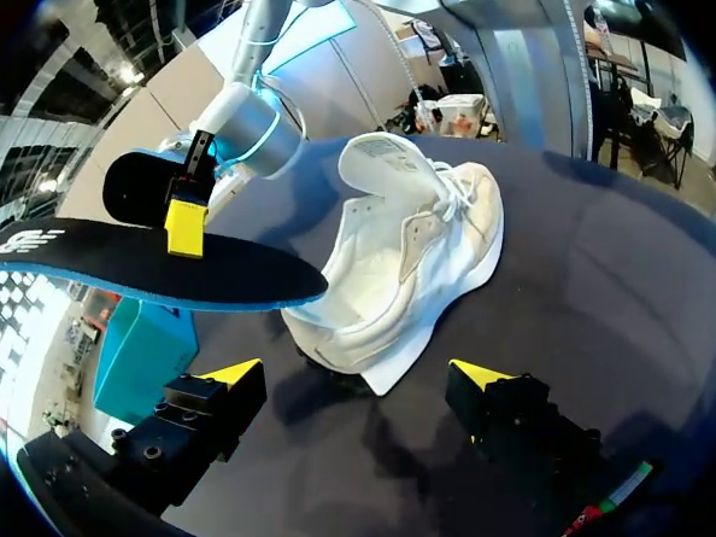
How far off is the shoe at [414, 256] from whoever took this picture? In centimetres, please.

approximately 18.0 cm

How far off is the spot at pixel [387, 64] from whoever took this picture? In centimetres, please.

approximately 196.4 cm

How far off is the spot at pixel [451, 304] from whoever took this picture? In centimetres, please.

approximately 24.7 cm

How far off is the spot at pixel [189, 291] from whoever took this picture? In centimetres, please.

approximately 9.2 cm

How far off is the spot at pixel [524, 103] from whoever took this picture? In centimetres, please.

approximately 44.9 cm

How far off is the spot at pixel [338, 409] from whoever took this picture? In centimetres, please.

approximately 23.0 cm

